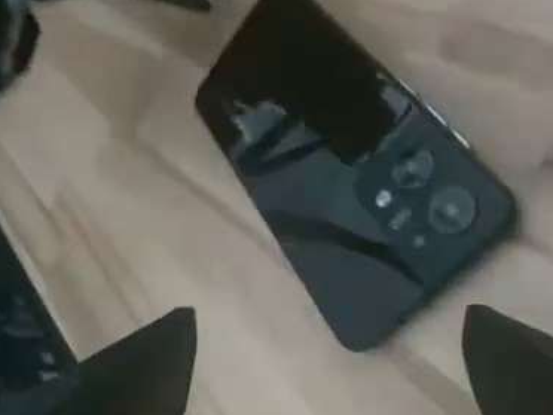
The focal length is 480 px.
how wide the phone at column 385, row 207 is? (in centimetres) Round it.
about 7 centimetres
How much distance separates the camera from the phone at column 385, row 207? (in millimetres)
about 161 millimetres
